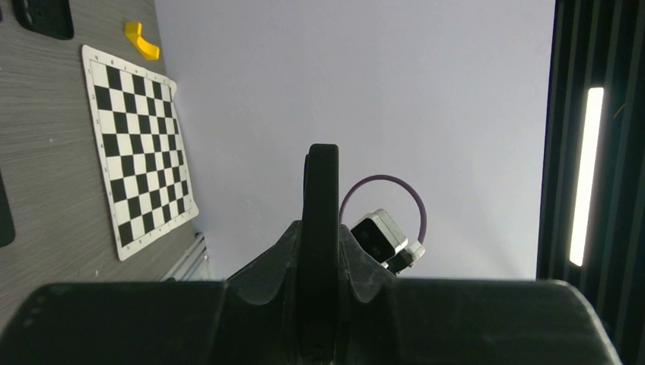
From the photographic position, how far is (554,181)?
2.56 m

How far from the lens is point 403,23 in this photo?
773mm

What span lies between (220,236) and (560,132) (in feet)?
8.75

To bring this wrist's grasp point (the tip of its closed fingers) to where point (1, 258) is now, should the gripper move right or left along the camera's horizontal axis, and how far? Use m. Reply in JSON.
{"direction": "left", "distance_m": 0.330}

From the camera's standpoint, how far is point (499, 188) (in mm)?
879

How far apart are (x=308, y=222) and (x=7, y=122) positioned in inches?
16.88

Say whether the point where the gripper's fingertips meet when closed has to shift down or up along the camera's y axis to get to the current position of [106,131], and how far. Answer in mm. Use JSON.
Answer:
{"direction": "up", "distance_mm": 102}

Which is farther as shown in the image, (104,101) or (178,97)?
(178,97)

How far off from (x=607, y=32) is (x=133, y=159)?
2.75 meters

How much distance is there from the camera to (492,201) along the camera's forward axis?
0.89 meters

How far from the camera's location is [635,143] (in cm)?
187.5

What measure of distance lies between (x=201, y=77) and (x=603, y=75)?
250.4 centimetres

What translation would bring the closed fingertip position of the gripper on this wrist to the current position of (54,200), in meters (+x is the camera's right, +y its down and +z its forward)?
(-0.334, 0.003, 0.259)

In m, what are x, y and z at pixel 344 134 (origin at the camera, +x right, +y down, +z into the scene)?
(0.057, -0.123, 0.836)

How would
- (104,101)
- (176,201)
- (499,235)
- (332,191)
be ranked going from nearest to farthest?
(332,191)
(104,101)
(176,201)
(499,235)

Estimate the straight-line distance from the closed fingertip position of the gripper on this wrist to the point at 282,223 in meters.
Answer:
0.75

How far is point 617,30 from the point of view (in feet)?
6.11

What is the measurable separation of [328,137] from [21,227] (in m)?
0.61

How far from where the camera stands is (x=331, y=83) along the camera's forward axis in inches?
31.64

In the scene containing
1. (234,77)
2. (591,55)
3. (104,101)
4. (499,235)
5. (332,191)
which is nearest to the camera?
(332,191)

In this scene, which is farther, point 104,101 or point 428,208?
point 428,208

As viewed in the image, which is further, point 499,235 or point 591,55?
point 591,55

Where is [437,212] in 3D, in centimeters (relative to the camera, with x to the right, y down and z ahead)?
(31.3, 7.9, 89.2)

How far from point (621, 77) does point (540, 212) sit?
1.71 metres

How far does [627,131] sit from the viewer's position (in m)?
1.86

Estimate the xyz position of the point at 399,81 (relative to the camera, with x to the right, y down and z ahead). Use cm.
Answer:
(19.0, -25.0, 80.6)

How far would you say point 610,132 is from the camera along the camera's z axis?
2015 millimetres
